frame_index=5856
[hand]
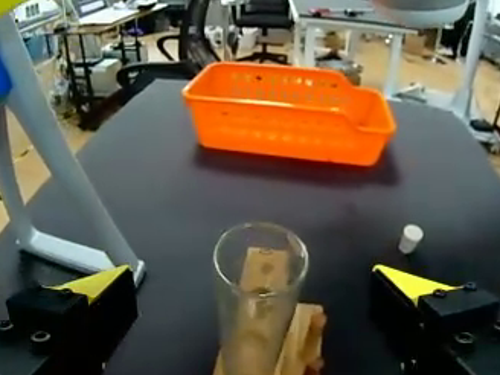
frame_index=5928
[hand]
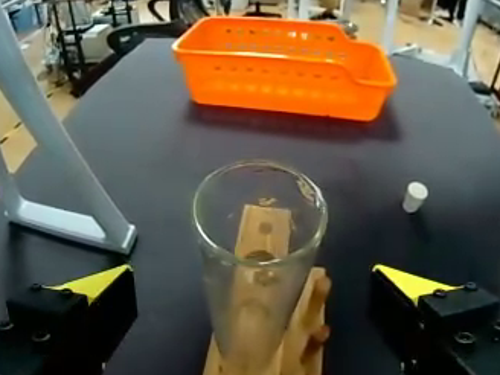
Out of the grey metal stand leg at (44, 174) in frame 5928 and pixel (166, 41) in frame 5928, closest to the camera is the grey metal stand leg at (44, 174) in frame 5928.
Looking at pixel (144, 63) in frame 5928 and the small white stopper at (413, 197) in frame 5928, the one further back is pixel (144, 63) in frame 5928.
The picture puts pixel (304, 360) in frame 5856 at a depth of 8.7 inches.
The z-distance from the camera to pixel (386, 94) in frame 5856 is 71.3 inches.
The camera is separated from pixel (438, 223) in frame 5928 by 11.6 inches.
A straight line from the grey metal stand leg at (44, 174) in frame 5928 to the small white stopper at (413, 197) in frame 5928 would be 16.6 inches long.
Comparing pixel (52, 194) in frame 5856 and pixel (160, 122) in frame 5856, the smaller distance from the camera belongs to pixel (52, 194) in frame 5856.
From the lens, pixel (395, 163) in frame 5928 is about 14.1 inches away.
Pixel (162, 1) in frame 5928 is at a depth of 59.4 inches.
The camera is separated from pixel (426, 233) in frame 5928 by 11.3 inches.
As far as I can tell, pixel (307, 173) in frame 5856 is 17.0 inches from the camera.
